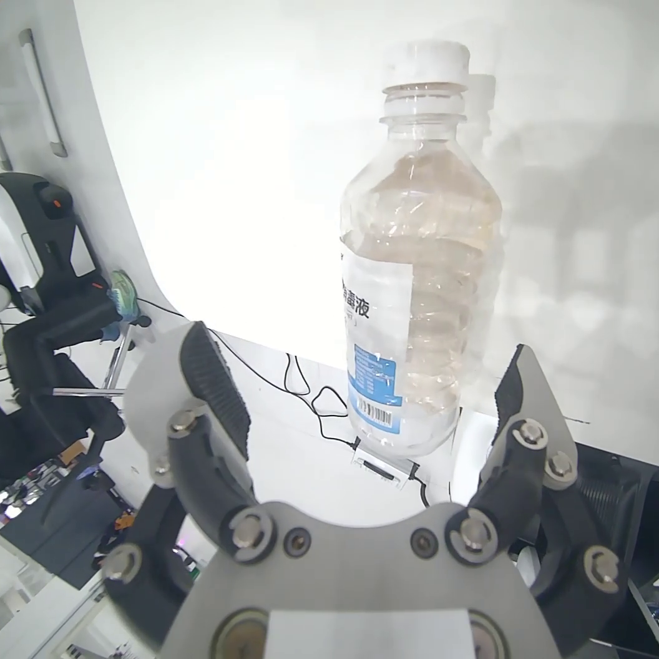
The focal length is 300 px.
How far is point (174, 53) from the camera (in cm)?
16.6
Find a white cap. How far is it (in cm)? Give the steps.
Pixel: (427, 65)
Endpoints: (425, 40), (427, 82)
Apparent span = sqrt((427 - 425)^2 + (82 - 40)^2) = 42 px
Actual span ≈ 1.2 cm
Depth = focal length * actual span / apparent span = 300 * 1.2 / 42 = 8.6 cm
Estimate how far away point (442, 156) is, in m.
0.10
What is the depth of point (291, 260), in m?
0.21
